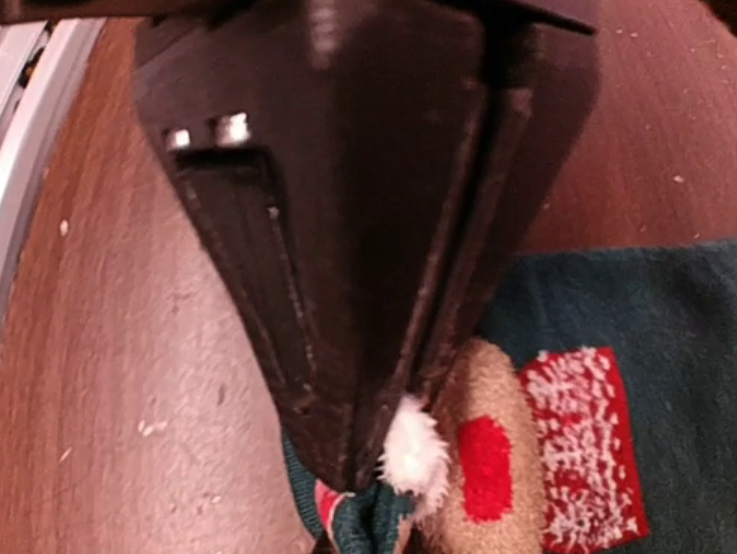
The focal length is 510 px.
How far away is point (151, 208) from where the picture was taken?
129 millimetres

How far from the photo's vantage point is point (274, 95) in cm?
4.8

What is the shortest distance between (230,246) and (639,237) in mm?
106

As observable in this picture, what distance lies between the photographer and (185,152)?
2.77 inches

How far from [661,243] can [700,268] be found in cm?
1.3

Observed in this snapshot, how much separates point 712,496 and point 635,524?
0.022 m

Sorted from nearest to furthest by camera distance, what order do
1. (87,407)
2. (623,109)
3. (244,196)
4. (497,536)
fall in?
(244,196)
(497,536)
(87,407)
(623,109)

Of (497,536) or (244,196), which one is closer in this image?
(244,196)

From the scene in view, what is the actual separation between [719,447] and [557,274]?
0.059m

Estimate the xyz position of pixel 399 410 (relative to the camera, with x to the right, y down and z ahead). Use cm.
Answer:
(0.5, 2.1, 8.0)

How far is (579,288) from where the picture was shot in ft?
0.365

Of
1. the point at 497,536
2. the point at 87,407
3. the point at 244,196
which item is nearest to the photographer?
the point at 244,196

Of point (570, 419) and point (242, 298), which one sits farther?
point (570, 419)

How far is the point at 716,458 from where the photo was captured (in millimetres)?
96

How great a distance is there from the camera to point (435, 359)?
7.8cm

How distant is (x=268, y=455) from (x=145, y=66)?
0.081 metres

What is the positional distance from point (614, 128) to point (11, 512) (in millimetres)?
199

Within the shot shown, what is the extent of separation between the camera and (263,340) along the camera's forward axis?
78 millimetres

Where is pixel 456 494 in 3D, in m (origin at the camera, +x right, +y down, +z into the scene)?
(0.017, 0.042, 0.092)

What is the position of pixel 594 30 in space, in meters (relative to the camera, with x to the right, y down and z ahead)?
(0.033, -0.036, 0.064)

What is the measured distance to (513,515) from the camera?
9.0cm

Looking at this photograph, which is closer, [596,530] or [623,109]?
[596,530]

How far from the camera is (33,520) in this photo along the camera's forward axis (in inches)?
3.88
